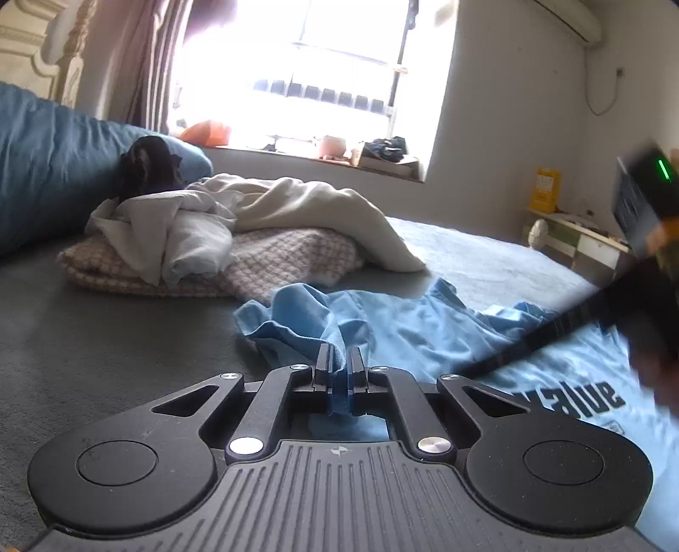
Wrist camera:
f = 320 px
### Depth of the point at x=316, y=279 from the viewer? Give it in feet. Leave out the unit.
1.3

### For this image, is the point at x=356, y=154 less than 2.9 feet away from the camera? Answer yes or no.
no

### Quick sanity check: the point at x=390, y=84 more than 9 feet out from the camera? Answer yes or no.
no

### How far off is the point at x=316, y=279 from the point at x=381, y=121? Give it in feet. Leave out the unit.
7.2

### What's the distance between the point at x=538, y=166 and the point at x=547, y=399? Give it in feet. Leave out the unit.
6.5

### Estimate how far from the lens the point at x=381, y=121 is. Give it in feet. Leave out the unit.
7.2

